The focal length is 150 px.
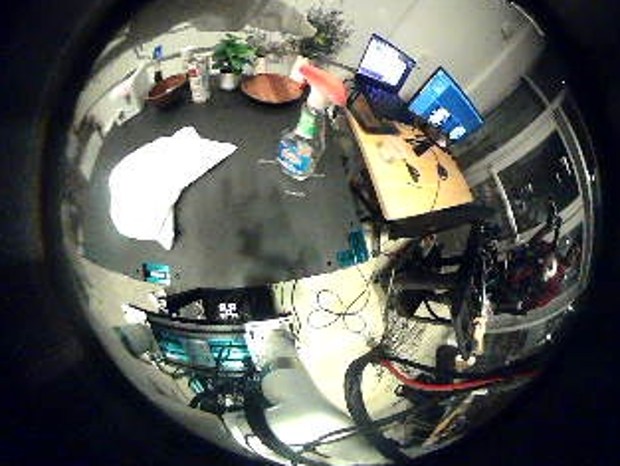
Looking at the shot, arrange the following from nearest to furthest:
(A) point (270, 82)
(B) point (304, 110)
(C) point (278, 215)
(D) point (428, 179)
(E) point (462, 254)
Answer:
(B) point (304, 110) → (C) point (278, 215) → (A) point (270, 82) → (D) point (428, 179) → (E) point (462, 254)

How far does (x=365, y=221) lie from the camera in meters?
1.18

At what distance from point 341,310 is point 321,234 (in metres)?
1.02

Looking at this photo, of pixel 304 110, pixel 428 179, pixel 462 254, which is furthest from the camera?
pixel 462 254

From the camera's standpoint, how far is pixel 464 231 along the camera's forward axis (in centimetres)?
116.5

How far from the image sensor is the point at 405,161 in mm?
592

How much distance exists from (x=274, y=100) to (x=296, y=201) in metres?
0.41

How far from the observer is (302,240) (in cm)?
37.4

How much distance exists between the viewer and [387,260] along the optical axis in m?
1.35

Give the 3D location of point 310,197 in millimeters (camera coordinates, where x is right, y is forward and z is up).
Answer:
(-1, 404, 97)

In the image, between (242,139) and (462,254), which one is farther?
(462,254)

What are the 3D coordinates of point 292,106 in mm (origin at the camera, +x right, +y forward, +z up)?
(-91, 462, 500)

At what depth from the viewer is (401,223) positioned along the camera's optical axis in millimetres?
754

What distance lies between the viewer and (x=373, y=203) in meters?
1.32

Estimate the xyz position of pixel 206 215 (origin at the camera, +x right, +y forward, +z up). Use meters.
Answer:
(-0.248, 0.322, 0.030)

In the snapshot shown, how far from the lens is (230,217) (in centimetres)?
33.8

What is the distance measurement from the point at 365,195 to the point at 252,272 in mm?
1297

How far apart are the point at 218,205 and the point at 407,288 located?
1.10 meters

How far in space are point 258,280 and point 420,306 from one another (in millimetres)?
1923

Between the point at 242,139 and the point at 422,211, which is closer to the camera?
the point at 242,139

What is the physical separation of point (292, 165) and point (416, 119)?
1150 mm

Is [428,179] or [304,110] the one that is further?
[428,179]

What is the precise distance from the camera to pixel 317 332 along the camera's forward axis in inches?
42.60
